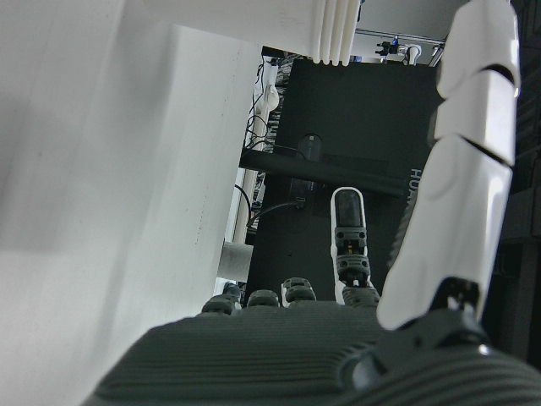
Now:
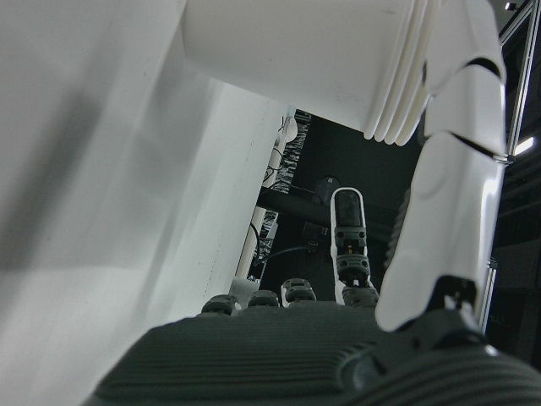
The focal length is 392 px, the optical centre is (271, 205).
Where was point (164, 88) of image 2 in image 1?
[128, 31]
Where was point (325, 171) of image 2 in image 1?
[307, 128]
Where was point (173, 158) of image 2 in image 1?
[146, 101]
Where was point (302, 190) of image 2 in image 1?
[285, 148]
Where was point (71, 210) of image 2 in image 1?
[56, 133]
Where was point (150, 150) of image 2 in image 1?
[122, 89]
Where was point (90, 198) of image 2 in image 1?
[72, 125]
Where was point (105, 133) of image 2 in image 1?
[77, 67]
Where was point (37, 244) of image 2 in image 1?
[31, 158]
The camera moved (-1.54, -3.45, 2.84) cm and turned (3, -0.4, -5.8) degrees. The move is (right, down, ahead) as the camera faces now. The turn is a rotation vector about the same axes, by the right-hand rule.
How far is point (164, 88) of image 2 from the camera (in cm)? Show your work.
Same point in image 1: (128, 31)
Lens distortion: small
Corrected for the turn = (128, 31) rotated by (-3, 0.4, 5.8) degrees = (151, 42)
Shift in y = 42 - 88 = -46 px
Pixels from centre = 42 - 205 = -163 px
Depth = (focal length * move down - pixels from centre * move ahead) / shift = (392 * (-3.45) - (-163) * 2.84) / (-46) = (-1352.4 - (-462.92)) / (-46) = -889.48 / (-46) = 19.3 cm
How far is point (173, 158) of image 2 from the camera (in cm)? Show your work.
Same point in image 1: (146, 101)
Lens distortion: small
Corrected for the turn = (146, 101) rotated by (-3, 0.4, 5.8) degrees = (161, 111)
Shift in y = 111 - 158 = -47 px
Pixels from centre = 111 - 205 = -94 px
Depth = (focal length * move down - pixels from centre * move ahead) / shift = (392 * (-3.45) - (-94) * 2.84) / (-47) = (-1352.4 - (-266.96)) / (-47) = -1085.44 / (-47) = 23.1 cm
